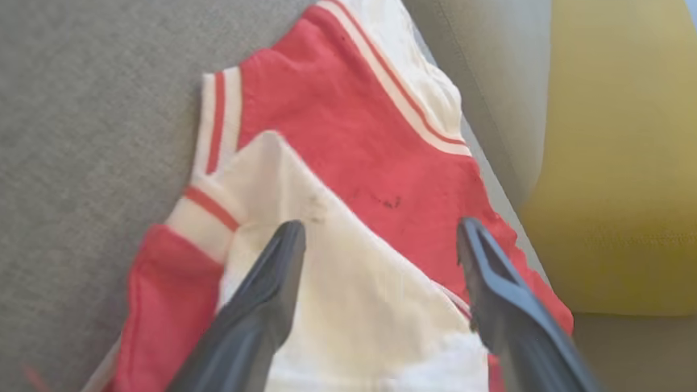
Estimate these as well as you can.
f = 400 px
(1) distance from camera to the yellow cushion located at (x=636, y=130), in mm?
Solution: Roughly 717 mm from the viewpoint.
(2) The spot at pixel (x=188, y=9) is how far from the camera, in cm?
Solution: About 13.9 cm from the camera.
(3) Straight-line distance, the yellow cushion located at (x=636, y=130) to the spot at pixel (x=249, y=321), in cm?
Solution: About 87.6 cm, straight-line.
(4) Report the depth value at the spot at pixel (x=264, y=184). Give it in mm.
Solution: 135 mm, roughly.
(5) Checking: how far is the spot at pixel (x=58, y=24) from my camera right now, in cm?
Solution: It's roughly 10.9 cm from the lens.
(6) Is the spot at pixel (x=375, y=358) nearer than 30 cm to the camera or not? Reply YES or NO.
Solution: YES
